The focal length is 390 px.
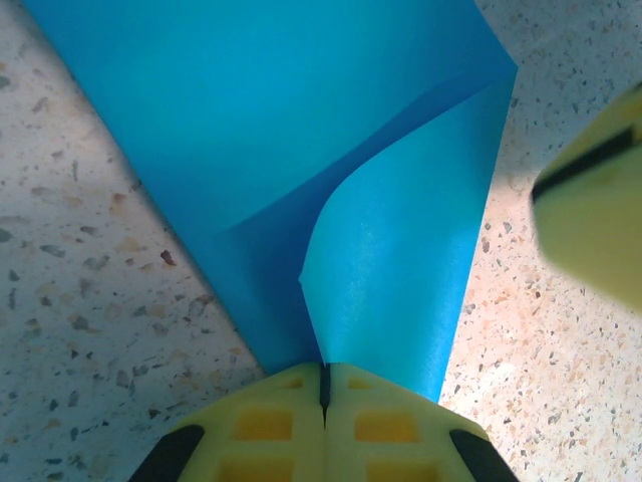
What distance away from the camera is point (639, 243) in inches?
2.45

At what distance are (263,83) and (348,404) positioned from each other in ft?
0.221

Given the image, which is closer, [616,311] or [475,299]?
[475,299]

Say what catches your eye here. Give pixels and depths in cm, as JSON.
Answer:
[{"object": "paper", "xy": [301, 121], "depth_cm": 8.8}]

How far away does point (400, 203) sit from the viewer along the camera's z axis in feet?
0.325

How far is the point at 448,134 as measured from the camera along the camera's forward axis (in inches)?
4.09

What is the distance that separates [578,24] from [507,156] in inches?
1.99

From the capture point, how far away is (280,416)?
7.1 cm

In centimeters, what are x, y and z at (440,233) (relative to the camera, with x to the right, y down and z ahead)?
(3.2, -0.2, 10.5)

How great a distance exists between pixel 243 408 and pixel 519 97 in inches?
4.37

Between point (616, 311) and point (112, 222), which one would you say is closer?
point (112, 222)

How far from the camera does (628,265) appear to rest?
0.065m

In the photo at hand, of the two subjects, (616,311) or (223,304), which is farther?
(616,311)

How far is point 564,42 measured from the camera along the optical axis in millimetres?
119

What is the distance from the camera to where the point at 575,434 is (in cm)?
13.5

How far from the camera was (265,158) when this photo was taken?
8.6cm

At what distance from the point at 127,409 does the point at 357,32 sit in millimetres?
98

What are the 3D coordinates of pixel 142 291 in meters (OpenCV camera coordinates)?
(-0.036, 0.010, 0.079)
